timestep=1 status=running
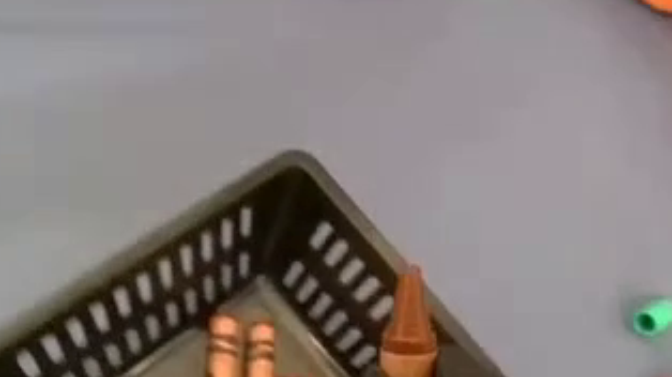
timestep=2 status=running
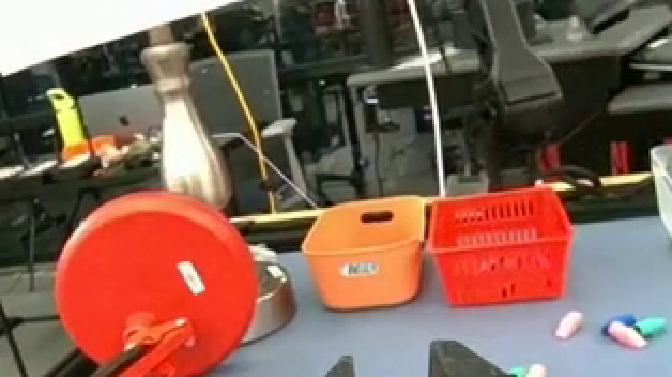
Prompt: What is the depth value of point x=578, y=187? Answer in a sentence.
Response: From where the picture was taken, point x=578, y=187 is about 77.0 cm away.

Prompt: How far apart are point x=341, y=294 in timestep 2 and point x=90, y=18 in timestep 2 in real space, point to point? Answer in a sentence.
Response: A straight line from point x=341, y=294 in timestep 2 to point x=90, y=18 in timestep 2 would be 29.3 cm long.

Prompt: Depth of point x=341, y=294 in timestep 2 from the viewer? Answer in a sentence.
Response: Point x=341, y=294 in timestep 2 has a depth from the camera of 59.5 cm.

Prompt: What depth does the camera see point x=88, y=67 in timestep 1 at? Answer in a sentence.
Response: The camera is separated from point x=88, y=67 in timestep 1 by 25.4 cm.

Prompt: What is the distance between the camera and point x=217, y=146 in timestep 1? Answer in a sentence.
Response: From where the picture was taken, point x=217, y=146 in timestep 1 is about 25.2 cm away.

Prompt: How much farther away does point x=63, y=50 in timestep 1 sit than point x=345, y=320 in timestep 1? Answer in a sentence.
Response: Subtracting the depth of point x=345, y=320 in timestep 1 from that of point x=63, y=50 in timestep 1 gives 4.6 cm.

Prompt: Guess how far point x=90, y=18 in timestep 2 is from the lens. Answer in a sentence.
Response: Along the camera's viewing axis, point x=90, y=18 in timestep 2 is 49.4 cm out.

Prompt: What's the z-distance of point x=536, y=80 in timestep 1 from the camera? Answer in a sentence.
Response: The estimated depth of point x=536, y=80 in timestep 1 from the camera is 30.8 cm.

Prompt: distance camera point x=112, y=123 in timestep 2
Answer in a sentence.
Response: Point x=112, y=123 in timestep 2 sits 230.0 cm from the camera.

